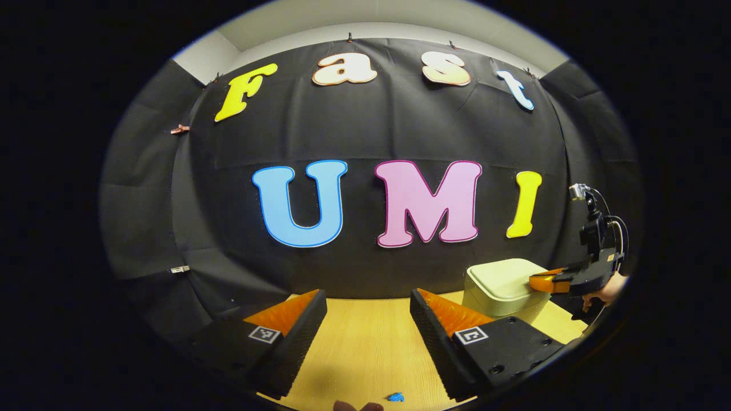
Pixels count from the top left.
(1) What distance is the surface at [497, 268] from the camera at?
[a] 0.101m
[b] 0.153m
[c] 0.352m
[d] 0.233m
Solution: c
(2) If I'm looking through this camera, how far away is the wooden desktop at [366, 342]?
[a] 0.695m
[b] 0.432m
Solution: b
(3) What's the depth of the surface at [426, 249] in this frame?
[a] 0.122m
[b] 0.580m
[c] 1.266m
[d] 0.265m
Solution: b
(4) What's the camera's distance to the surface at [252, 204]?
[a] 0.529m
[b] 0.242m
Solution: a
